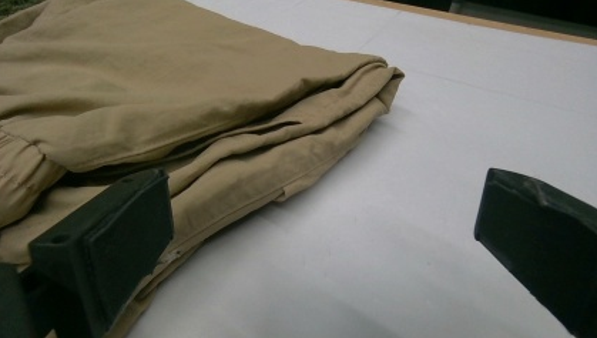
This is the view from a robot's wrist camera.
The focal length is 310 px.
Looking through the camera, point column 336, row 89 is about 0.20 metres away.
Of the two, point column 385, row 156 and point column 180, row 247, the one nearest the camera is point column 180, row 247.
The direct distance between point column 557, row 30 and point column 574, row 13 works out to 0.07 metres.
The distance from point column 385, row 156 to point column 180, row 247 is 0.13 metres.
